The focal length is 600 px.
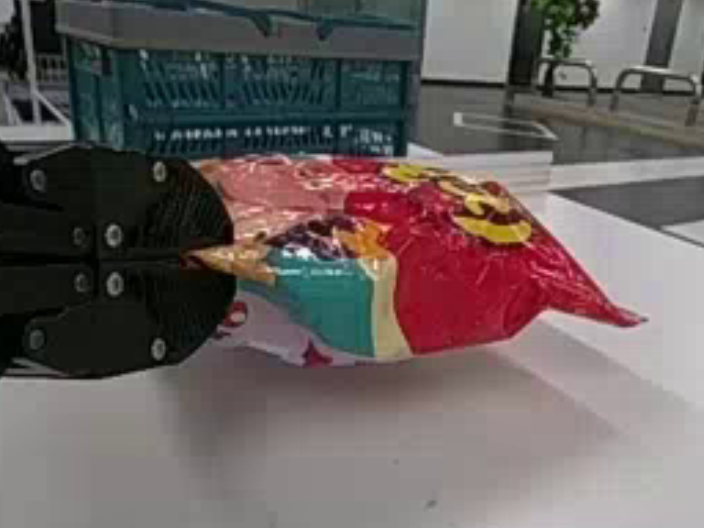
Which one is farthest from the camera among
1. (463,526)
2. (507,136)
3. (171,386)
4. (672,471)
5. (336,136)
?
(507,136)

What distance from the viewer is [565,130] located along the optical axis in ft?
21.198

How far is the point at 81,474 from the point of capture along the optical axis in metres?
0.215

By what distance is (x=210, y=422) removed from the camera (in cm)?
24.4

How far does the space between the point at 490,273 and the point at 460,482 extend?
0.089m

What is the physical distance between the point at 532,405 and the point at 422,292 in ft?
0.250

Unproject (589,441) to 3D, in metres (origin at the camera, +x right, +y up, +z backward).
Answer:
(0.099, -0.074, -0.240)

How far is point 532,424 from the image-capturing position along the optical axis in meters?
0.249

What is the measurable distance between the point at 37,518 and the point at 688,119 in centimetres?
754.0

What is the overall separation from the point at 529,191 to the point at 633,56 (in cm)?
1081.7

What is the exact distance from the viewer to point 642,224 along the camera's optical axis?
10.548 ft

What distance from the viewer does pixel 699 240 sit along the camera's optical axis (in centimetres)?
297.4

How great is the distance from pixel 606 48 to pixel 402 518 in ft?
36.110

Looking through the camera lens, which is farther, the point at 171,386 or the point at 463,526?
the point at 171,386

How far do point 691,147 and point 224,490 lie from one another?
22.336 ft

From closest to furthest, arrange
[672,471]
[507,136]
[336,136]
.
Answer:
[672,471], [336,136], [507,136]

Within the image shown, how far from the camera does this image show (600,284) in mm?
396

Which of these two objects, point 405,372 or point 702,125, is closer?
point 405,372

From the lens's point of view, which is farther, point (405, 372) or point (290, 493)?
point (405, 372)

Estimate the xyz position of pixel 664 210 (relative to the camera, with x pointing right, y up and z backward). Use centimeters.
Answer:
(192.8, 33.2, -349.1)

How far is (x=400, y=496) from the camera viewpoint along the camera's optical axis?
20.8 centimetres

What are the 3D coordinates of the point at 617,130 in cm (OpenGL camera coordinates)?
(311.0, 156.8, -667.3)

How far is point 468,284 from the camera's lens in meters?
0.252
